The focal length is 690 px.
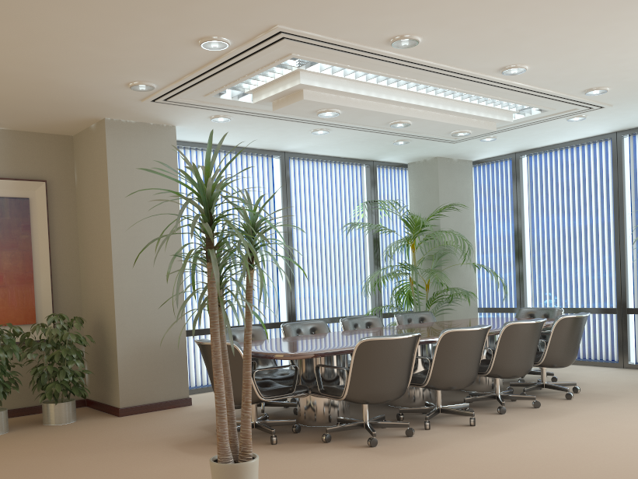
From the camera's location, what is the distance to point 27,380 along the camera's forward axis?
7.20 m

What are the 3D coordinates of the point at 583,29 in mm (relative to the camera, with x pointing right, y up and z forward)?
(1926, 1517, 5192)

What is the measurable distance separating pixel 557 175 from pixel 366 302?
10.6 ft

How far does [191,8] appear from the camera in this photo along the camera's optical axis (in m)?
4.46

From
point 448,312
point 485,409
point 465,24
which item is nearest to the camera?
point 465,24

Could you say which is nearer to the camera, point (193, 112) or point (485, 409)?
point (485, 409)

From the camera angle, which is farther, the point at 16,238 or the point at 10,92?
the point at 16,238

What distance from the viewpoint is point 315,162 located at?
975 cm

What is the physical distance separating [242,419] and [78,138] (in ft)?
17.0

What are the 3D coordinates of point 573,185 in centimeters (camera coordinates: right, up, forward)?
(351, 73, 959)

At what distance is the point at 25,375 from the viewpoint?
719 cm

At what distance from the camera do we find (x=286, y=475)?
448 cm

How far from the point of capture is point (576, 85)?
668cm

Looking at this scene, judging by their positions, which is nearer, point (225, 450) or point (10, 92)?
point (225, 450)

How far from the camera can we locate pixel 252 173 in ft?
29.8

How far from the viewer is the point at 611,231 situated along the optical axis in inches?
358

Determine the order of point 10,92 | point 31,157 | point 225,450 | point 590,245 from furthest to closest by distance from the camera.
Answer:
1. point 590,245
2. point 31,157
3. point 10,92
4. point 225,450

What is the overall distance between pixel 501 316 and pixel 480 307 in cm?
36

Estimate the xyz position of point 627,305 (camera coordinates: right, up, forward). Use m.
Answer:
(3.96, -0.85, 8.81)

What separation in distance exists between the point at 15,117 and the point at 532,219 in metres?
6.96

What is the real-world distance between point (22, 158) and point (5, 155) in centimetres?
16

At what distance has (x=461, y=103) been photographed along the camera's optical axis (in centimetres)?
713

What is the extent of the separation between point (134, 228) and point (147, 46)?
8.26 feet
